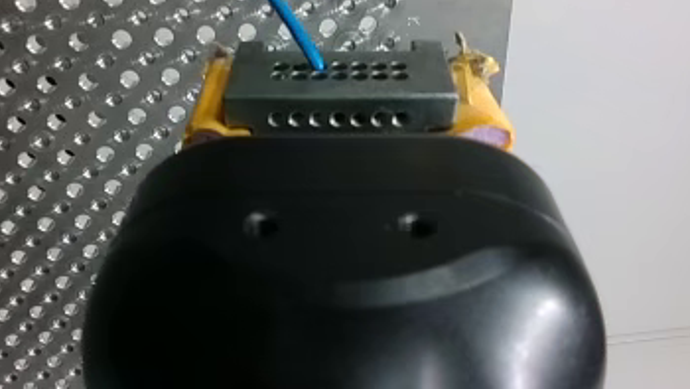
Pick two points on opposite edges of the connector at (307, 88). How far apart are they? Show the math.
True span ≈ 4.8 cm
Edges: (225, 88), (456, 88)
Span in pixels = 456 − 225 = 231 px
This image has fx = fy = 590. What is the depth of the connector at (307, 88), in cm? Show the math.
Distance from the camera = focal length × true span / span in pixels = 590 × 4.8 / 231 = 12.3 cm
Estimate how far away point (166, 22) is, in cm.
28.8
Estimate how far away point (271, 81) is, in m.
0.126
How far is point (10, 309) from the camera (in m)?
0.361
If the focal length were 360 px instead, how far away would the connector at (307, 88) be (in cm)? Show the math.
Distance from the camera = focal length × true span / span in pixels = 360 × 4.8 / 231 = 7.5 cm
